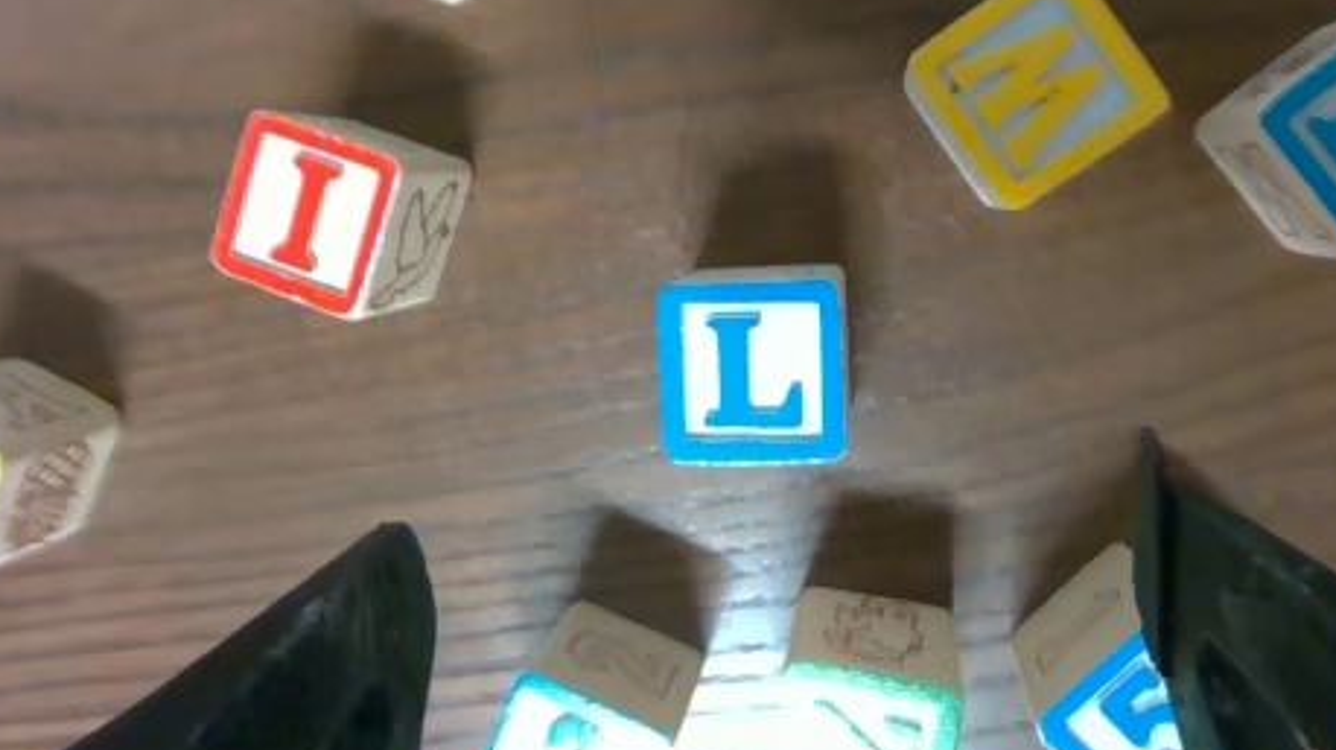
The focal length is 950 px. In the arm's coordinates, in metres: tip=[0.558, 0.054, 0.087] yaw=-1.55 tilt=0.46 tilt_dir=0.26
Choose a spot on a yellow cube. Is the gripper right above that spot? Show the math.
Yellow cube: pixel (1031, 83)
Spot straight below the gripper: (800, 460)
Offset right in the image ≈ 0.036 m
Offset up in the image ≈ 0.060 m
Image right, in the arm's axes = (cos(yaw), sin(yaw)) = (cos(-1.55), sin(-1.55)) = (0.021, -1.000)
Image up, in the arm's axes = (-sin(yaw), cos(yaw)) = (1.000, 0.021)
Move = offset right × image right + offset up × image up = 0.036 × (0.021, -1.000) + 0.060 × (1.000, 0.021) = (0.061, -0.035) m
Target = tip + move = (0.558, 0.054) + (0.061, -0.035) = (0.619, 0.019) m
Distance to move = √(0.061² + (-0.035)²) = 0.070 m
Lined up (within 0.02 m)? 0.070 ≥ 0.02, so no
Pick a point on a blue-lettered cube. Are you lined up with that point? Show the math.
Blue-lettered cube: pixel (751, 319)
Spot straight below the gripper: (800, 460)
Offset right in the image ≈ -0.008 m
Offset up in the image ≈ 0.022 m
Image right, in the arm's axes = (cos(yaw), sin(yaw)) = (cos(-1.55), sin(-1.55)) = (0.021, -1.000)
Image up, in the arm's axes = (-sin(yaw), cos(yaw)) = (1.000, 0.021)
Move = offset right × image right + offset up × image up = -0.008 × (0.021, -1.000) + 0.022 × (1.000, 0.021) = (0.022, 0.008) m
Target = tip + move = (0.558, 0.054) + (0.022, 0.008) = (0.580, 0.062) m
Distance to move = √(0.022² + 0.008²) = 0.023 m
Lined up (within 0.02 m)? 0.023 ≥ 0.02, so no
